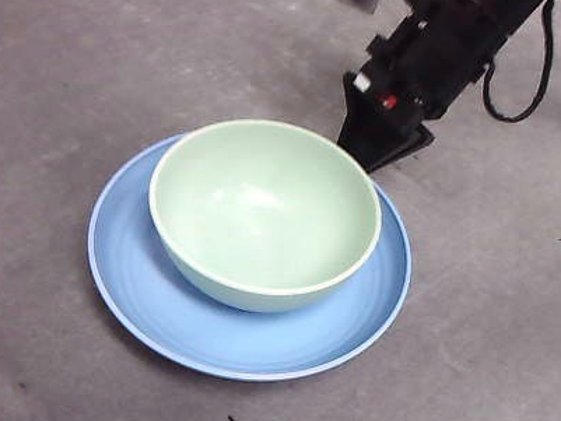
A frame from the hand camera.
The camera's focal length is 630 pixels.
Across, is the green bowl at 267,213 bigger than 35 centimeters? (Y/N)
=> N
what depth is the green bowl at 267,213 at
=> Approximately 462 millimeters.
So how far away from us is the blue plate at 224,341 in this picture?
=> The blue plate at 224,341 sits about 412 millimeters away.
